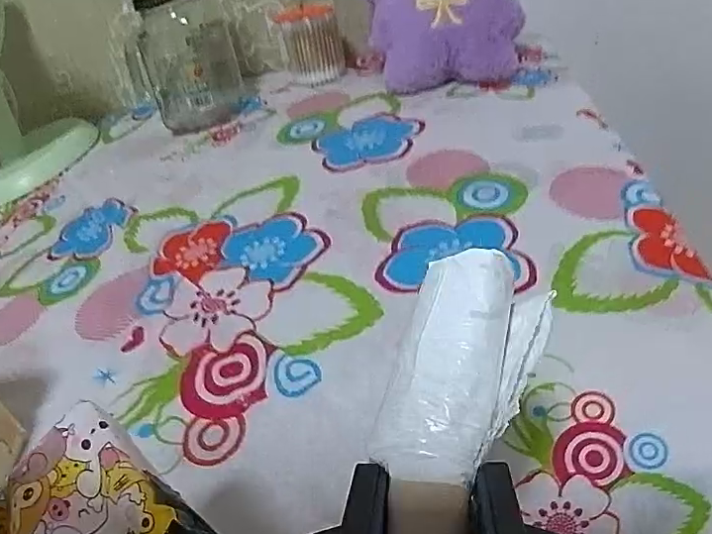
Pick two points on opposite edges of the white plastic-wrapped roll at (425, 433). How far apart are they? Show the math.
Actual span ≈ 2.4 cm
Edges: (376, 419), (488, 451)
Span in pixels = √((488 − 376)² + (451 − 419)²) = 116 px
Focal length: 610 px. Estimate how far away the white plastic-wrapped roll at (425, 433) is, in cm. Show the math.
Distance = focal length × actual span / span in pixels = 610 × 2.4 / 116 = 12.6 cm
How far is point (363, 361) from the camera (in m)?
0.27
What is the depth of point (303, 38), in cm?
53.0
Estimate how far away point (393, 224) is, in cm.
34.9
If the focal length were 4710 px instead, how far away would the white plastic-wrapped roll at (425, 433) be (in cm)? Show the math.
Distance = focal length × actual span / span in pixels = 4710 × 2.4 / 116 = 97.4 cm
